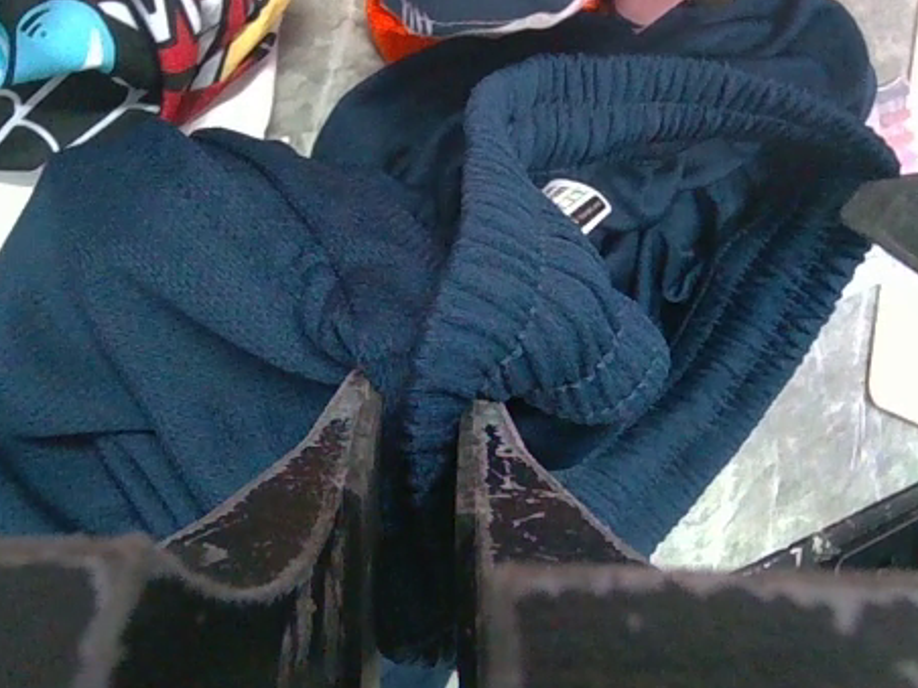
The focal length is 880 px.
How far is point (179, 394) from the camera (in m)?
0.193
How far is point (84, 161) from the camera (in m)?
0.218
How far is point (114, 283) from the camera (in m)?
0.200
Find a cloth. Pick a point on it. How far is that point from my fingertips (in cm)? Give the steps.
Where the fingertips would meet: at (431, 396), depth ~ 14.9 cm
Cloth: at (191, 297), depth ~ 19.2 cm
Ahead = object depth - fingertip depth = 19.2 - 14.9 = 4.3 cm
Right of the fingertips ~ -5.4 cm
Down from the fingertips ~ -1.7 cm
Distance = sqrt(ahead**2 + right**2 + down**2) = sqrt(4.3**2 + (-5.4)**2 + (-1.7)**2) = 7.1 cm
